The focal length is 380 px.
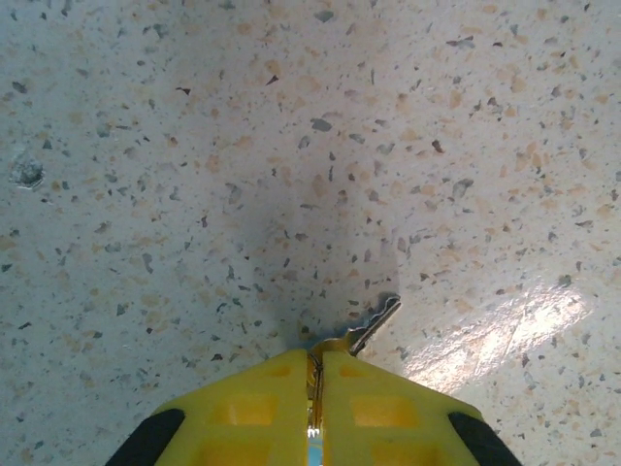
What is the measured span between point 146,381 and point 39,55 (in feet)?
0.274

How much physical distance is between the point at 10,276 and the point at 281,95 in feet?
0.264

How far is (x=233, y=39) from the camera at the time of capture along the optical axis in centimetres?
9.1

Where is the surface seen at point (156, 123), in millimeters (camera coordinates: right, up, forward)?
(-37, 26, 92)

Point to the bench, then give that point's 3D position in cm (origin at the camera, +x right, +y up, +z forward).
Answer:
(194,146), at (-2.8, 2.1, 9.2)

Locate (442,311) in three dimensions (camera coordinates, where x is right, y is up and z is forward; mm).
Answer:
(34, -20, 96)

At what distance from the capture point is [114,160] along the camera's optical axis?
0.301ft

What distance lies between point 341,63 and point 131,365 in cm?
9.2

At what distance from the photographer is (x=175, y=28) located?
0.297 feet

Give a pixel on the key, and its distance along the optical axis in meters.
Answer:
[375, 323], 0.096 meters

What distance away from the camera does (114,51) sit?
0.090 meters

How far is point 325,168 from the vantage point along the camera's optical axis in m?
0.093

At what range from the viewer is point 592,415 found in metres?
0.099

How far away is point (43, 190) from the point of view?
92 millimetres

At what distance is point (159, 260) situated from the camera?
9.3cm

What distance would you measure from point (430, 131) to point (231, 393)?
0.245 feet
